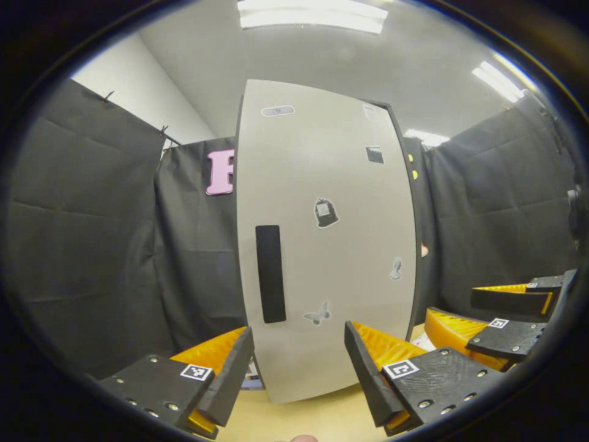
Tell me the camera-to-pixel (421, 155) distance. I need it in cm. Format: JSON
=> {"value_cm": 115.7}
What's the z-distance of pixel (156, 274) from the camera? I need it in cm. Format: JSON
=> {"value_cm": 85.7}
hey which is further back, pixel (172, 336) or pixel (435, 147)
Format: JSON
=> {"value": "pixel (435, 147)"}
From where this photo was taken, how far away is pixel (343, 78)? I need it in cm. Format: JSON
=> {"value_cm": 157.1}
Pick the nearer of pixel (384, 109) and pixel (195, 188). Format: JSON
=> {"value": "pixel (384, 109)"}
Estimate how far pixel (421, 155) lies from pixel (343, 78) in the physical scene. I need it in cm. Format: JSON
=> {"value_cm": 136.0}
